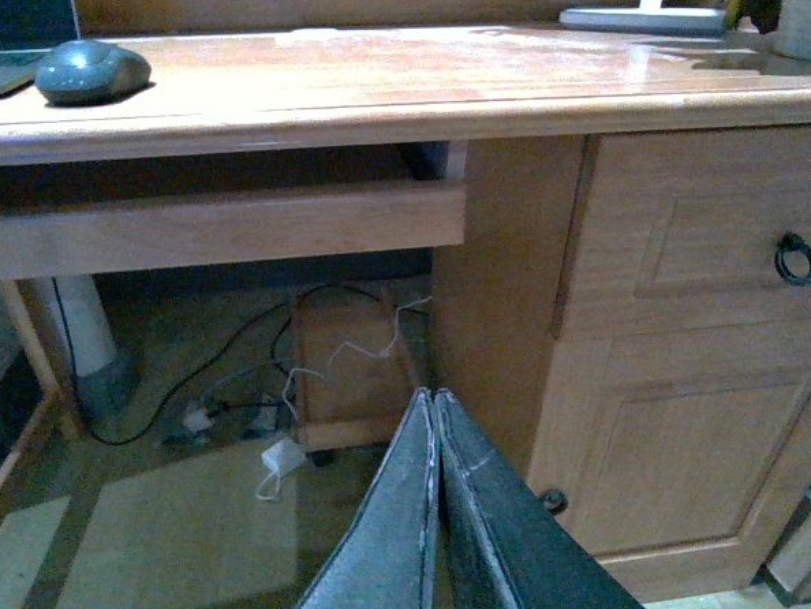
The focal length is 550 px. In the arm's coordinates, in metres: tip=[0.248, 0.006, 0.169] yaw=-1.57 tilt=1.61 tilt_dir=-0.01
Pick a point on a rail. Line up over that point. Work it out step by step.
Rail: at (208, 227)
Going straight down, the gripper lands at: (426, 477)
Gap right in the image ≈ -0.130 m
Gap up in the image ≈ 0.269 m
Image right, in the arm's axes = (cos(yaw), sin(yaw)) = (cos(-1.57), sin(-1.57)) = (0.001, -1.000)
Image up, in the arm's axes = (-sin(yaw), cos(yaw)) = (1.000, 0.001)
Move = gap right × image right + gap up × image up = -0.130 × (0.001, -1.000) + 0.269 × (1.000, 0.001) = (0.269, 0.130) m
New position = tip + move = (0.248, 0.006) + (0.269, 0.130) = (0.517, 0.136) m
Length of the move = √(0.269² + 0.130²) = 0.299 m
Lined up already (within 0.02 m)? 0.299 ≥ 0.02, so no
